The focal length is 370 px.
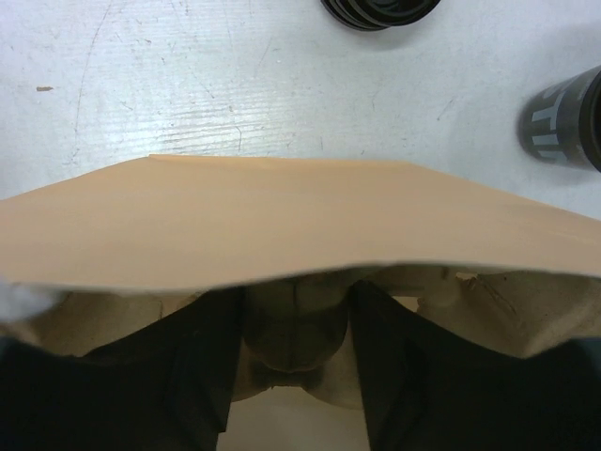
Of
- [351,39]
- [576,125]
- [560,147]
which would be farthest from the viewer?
[351,39]

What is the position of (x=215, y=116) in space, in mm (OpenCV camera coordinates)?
(-68, -88, 302)

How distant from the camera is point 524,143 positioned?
0.32m

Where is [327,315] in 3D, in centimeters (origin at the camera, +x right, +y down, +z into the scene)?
(0.9, 3.0, 12.0)

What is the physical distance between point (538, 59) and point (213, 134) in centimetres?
28.3

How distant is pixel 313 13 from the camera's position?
0.29m

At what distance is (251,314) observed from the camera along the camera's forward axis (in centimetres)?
12.2

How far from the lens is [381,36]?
30.1 centimetres

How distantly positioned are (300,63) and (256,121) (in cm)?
5.9

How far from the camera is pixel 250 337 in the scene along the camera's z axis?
4.83 inches

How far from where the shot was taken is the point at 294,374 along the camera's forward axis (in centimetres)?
12.6

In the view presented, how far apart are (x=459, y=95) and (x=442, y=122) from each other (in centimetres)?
2.7

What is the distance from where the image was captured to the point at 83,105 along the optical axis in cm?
29.4

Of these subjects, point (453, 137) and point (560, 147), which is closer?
point (560, 147)

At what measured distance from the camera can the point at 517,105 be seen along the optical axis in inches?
12.50

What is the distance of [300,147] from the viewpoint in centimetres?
31.1

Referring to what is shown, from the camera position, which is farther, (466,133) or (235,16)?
(466,133)

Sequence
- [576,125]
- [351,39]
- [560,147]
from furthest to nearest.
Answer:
[351,39], [560,147], [576,125]

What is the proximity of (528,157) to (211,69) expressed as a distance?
28.3 cm

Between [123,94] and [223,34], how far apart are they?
0.306ft

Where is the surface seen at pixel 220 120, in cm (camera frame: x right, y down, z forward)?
(-6.4, -8.5, 30.3)

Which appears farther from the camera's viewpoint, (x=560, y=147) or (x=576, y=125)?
(x=560, y=147)

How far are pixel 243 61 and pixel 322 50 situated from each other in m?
0.07
